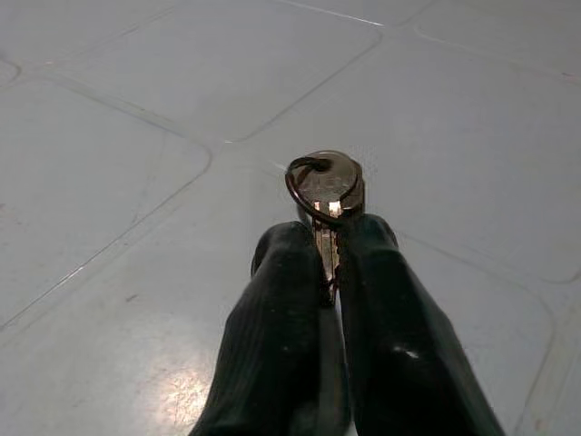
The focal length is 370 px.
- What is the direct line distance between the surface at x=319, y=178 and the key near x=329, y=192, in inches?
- 0.2 in
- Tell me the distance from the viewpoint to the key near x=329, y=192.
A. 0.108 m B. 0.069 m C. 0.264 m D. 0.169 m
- A.
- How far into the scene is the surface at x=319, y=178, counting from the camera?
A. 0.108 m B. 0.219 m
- A.
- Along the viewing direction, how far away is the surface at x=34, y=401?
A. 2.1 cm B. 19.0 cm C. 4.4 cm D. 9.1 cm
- D.
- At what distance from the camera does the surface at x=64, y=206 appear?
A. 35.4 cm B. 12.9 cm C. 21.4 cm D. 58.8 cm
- B.
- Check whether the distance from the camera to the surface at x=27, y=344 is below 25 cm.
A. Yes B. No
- A.
